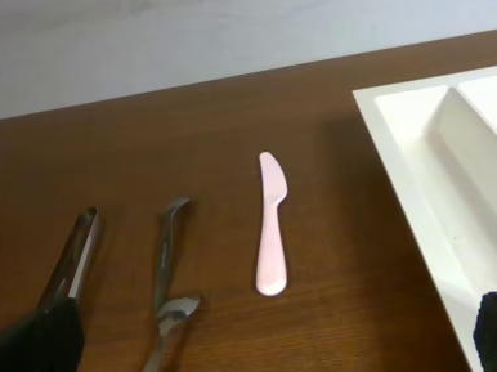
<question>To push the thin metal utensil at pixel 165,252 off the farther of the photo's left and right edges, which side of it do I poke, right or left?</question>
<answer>left</answer>
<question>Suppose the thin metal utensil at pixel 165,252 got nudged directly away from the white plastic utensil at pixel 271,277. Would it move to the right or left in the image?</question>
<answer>left</answer>
